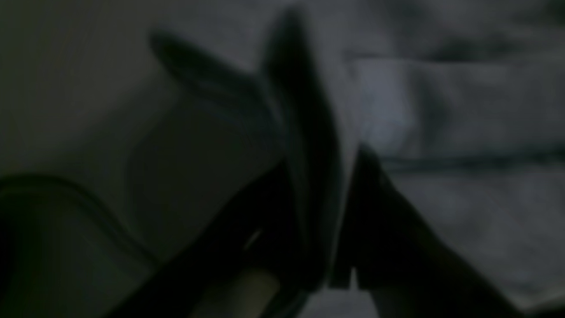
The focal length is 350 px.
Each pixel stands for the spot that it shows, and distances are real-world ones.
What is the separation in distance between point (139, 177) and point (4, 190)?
2.25 inches

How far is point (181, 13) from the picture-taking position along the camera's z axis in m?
0.173

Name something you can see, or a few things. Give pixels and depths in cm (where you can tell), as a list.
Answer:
- T-shirt [537, 156]
- table [41, 42]: 17.1 cm

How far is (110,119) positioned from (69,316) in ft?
0.312

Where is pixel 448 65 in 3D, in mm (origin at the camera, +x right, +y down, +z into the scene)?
(88, -50, 175)

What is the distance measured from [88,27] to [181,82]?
0.046 metres

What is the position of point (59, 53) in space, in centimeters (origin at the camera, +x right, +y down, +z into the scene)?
(-9.9, -4.7, 17.1)

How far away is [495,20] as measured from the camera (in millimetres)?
173

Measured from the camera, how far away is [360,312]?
16.9cm

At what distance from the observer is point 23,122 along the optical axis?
17.1 centimetres

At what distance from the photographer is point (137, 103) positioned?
0.174 m

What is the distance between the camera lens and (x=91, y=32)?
0.172m

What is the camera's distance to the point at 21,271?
6.72 inches

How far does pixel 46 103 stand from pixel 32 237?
6.2cm

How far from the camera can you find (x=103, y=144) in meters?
0.173
